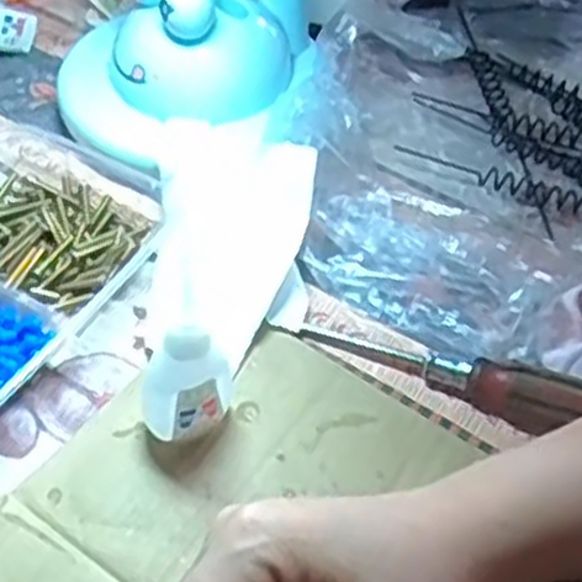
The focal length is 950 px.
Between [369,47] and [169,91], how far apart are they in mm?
136

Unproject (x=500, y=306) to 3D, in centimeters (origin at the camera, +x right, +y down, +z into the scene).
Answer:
(9.2, 0.7, 42.1)

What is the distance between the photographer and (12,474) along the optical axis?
36.8cm

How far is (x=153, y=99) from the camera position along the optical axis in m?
0.47

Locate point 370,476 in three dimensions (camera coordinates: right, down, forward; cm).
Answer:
(3.1, 7.2, 37.8)

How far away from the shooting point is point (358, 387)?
1.331ft

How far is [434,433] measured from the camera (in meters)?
0.40

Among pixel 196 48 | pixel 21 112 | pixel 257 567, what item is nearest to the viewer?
pixel 257 567

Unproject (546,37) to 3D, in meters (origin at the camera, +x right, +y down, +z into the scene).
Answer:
(0.157, -0.156, 0.574)

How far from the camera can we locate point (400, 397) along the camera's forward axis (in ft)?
1.34

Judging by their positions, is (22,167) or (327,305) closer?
(327,305)

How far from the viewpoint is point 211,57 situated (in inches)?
18.57

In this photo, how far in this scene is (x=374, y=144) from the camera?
0.51 meters

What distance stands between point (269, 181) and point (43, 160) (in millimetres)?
133

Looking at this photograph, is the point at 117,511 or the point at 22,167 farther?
the point at 22,167

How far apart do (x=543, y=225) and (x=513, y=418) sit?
0.12 meters

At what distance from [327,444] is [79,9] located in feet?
1.14

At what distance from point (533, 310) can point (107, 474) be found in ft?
0.63

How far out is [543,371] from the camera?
395 millimetres

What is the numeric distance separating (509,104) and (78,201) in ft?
0.82

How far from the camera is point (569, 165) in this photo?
0.51m

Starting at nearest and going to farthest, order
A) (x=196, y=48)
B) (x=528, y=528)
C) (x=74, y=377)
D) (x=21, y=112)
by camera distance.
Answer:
(x=528, y=528)
(x=74, y=377)
(x=196, y=48)
(x=21, y=112)
